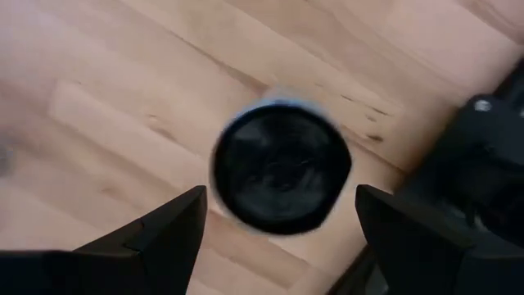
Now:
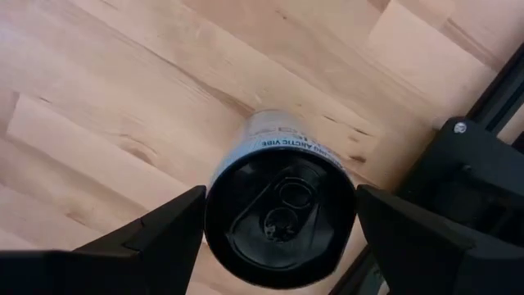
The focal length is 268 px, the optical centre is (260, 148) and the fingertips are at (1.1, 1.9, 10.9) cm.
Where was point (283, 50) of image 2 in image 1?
[303, 32]
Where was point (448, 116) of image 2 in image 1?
[471, 95]
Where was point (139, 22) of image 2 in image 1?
[166, 8]
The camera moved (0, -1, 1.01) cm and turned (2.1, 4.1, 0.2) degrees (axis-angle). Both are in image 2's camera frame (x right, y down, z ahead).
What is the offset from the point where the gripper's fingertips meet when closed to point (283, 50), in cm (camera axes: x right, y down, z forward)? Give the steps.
Match in image 1: (303, 32)
Lens distortion: small
Corrected for the turn = (303, 32) rotated by (-2.1, -4.1, -0.2) degrees = (283, 44)
Parallax in y = 44 - 50 = -6 px, too small to triangulate
Depth ≈ 23.1 cm
Right of the camera = (x - centre x) · depth / focal length = (283 - 260) · 23.1 / 268 = 2.0 cm
Down from the camera = (y - centre y) · depth / focal length = (50 - 148) · 23.1 / 268 = -8.4 cm
From the fingertips = (right, down, depth) - fingertips = (2.0, -8.4, 23.1) - (1.1, 1.9, 10.9) = (0.9, -10.3, 12.2) cm
Would the fingertips close on that exact spot? no
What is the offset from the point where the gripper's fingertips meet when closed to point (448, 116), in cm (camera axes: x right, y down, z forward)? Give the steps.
Match in image 1: (471, 95)
Lens distortion: small
Corrected for the turn = (471, 95) rotated by (-2.1, -4.1, -0.2) degrees = (440, 107)
Parallax in y = 107 - 116 = -9 px, too small to triangulate
Depth ≈ 24.0 cm
Right of the camera ≈ 17.1 cm
Down from the camera ≈ -2.9 cm
From the fingertips = (right, down, depth) - fingertips = (17.1, -2.9, 24.0) - (1.1, 1.9, 10.9) = (16.0, -4.8, 13.1) cm
Would the fingertips close on that exact spot? no
